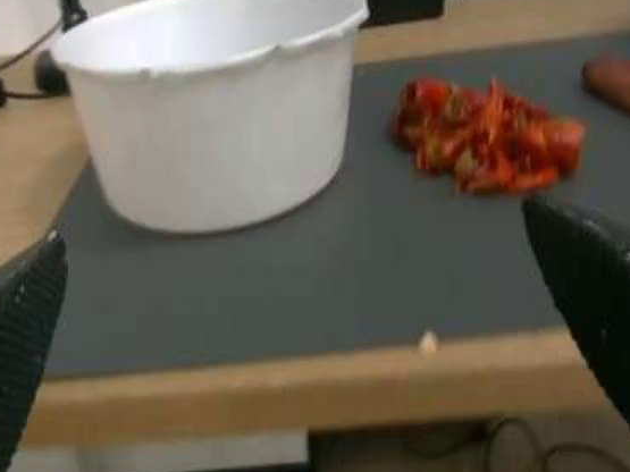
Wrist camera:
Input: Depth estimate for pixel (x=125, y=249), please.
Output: 363 mm
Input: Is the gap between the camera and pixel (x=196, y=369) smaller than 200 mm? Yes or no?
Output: no
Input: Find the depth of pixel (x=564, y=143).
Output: 396 mm
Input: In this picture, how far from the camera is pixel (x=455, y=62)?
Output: 615 mm
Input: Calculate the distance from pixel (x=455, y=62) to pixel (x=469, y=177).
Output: 252 mm
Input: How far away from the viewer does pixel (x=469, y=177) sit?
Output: 393 mm
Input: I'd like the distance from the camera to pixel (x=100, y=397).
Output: 274 mm
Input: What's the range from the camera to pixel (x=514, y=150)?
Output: 410 mm
